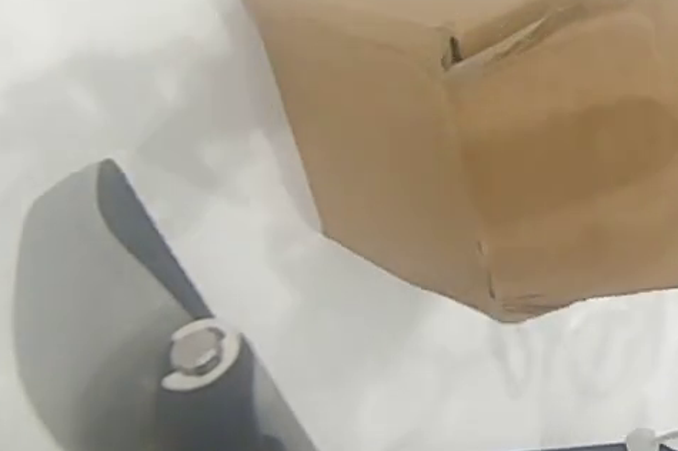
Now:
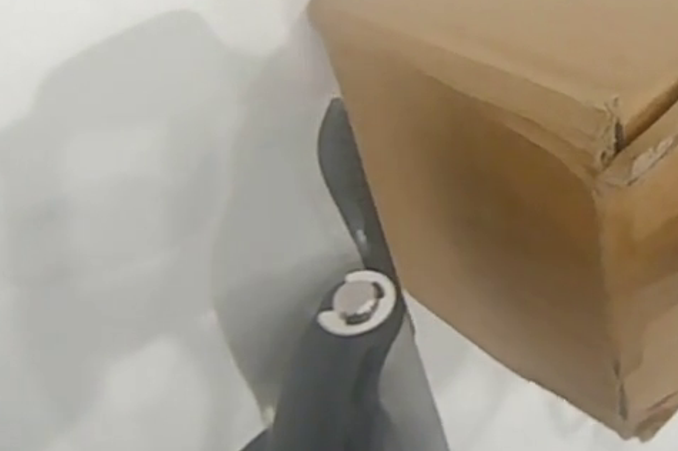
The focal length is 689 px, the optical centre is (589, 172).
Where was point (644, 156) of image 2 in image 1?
[477, 63]
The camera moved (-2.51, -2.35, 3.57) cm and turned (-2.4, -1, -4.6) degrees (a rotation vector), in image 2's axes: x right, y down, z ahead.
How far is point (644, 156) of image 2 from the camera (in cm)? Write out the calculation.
Same point in image 1: (477, 63)
Lens distortion: small
Without the rotation = (477, 63) rotated by (2.4, 1, 4.6) degrees = (499, 25)
Shift in x = 499 - 644 = -145 px
Pixels from centre = 499 - 589 = -90 px
Depth = (focal length * move right - pixels from centre * move ahead) / shift = (689 * (-2.51) - (-90) * 3.57) / (-145) = (-1729.39 - (-321.3)) / (-145) = -1408.09 / (-145) = 9.7 cm
